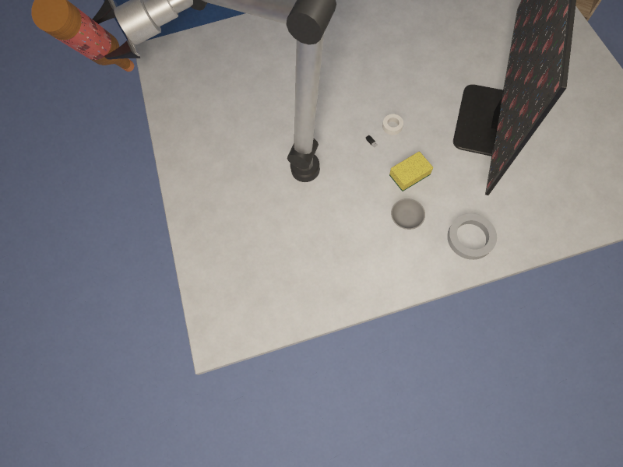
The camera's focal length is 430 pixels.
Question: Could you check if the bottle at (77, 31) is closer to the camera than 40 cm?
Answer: no

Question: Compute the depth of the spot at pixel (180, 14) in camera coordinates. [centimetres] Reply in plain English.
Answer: It's about 132 cm away.

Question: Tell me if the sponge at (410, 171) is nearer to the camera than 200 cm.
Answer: yes

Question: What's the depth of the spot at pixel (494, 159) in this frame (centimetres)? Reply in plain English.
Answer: I'd say 98 cm.

